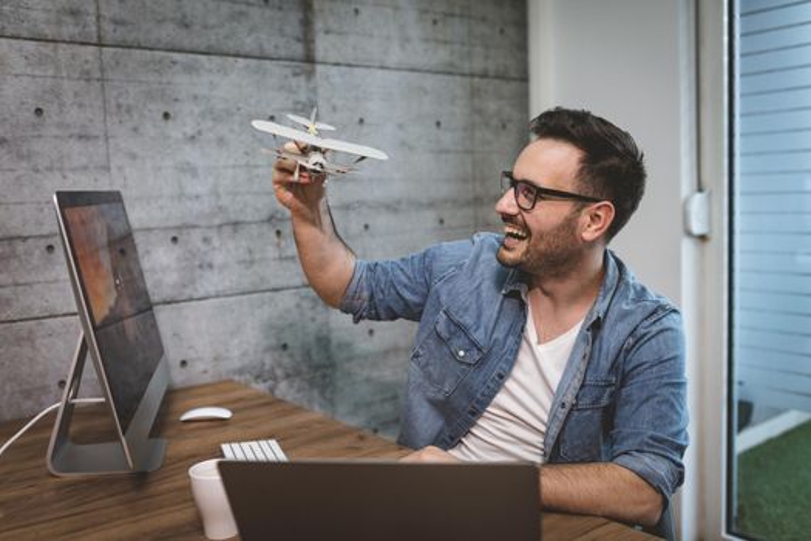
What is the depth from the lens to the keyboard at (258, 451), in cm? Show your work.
Edges: (220, 449), (283, 450)
Actual size across the line of sight ≈ 12.8 cm
Size in pixels = sqrt((283 - 220)^2 + (450 - 449)^2) = 63 px
Focal length ≈ 710 px
Depth = focal length * actual size / size in pixels = 710 * 12.8 / 63 = 144.3 cm
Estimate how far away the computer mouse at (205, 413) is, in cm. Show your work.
Edges: (180, 416), (232, 414)
Actual size across the line of sight ≈ 12.9 cm
Size in pixels = sqrt((232 - 180)^2 + (416 - 414)^2) = 52 px
Depth = focal length * actual size / size in pixels = 710 * 12.9 / 52 = 176.1 cm
